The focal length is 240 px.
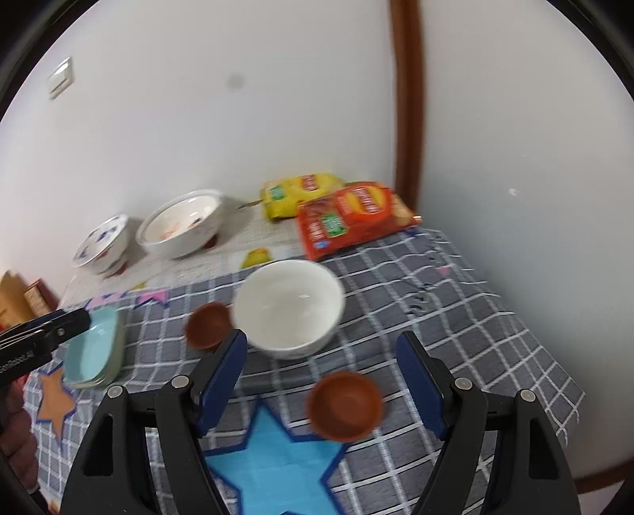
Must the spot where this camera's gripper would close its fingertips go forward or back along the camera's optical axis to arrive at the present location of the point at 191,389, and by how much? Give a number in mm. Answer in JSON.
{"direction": "back", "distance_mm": 62}

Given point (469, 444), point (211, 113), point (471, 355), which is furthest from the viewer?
point (211, 113)

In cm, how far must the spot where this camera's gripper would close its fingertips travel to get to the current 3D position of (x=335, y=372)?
11.5

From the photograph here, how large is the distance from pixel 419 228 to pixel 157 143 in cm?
58.3

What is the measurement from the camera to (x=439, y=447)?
0.17 meters

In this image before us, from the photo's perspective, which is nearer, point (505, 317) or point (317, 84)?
point (505, 317)

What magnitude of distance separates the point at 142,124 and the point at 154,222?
0.766 feet

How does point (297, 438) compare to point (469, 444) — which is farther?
point (297, 438)

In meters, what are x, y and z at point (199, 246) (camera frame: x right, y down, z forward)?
(-0.228, -0.043, 0.413)

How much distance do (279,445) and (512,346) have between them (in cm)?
30.4

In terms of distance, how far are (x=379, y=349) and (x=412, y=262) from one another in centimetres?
15.9

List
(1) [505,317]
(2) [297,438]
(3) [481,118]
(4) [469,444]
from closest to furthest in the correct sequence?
1. (4) [469,444]
2. (2) [297,438]
3. (1) [505,317]
4. (3) [481,118]

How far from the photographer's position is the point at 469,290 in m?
0.30

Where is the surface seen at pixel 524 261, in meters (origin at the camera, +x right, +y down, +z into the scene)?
(0.355, -0.015, 0.319)

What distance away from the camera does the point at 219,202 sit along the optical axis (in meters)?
0.43

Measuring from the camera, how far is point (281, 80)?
39.7cm

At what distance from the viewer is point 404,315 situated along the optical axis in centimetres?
28.0

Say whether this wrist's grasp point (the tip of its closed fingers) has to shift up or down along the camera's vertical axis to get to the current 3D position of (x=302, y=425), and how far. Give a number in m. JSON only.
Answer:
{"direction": "down", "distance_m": 0.120}

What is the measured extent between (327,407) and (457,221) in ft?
1.53

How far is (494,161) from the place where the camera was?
32.2 cm

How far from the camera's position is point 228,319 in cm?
28.4

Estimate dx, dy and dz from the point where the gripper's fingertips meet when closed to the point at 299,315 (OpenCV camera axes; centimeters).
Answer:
(-2.9, 2.0, 17.2)

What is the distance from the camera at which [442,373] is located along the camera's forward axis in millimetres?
75

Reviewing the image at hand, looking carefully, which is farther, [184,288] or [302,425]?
[184,288]

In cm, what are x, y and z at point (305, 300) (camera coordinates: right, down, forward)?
(-2.0, 3.8, 30.5)

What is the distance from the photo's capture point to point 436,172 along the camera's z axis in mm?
497

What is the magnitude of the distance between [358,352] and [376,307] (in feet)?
0.24
